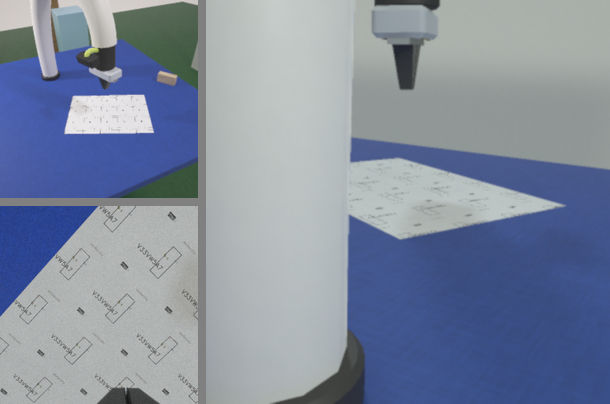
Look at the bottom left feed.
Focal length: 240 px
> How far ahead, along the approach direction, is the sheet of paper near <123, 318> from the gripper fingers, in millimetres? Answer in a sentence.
Only counting the approach direction, the sheet of paper near <123, 318> is forward of the fingertip plane by 109 mm.
